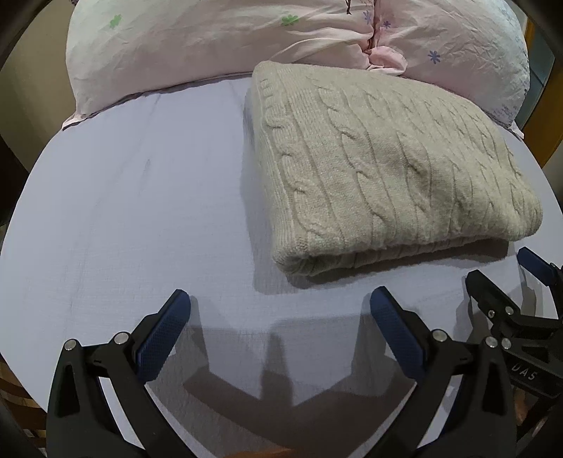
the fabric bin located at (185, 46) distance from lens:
No fabric bin in this image.
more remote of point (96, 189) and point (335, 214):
Point (96, 189).
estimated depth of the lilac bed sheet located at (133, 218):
153 millimeters.
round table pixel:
Not in view.
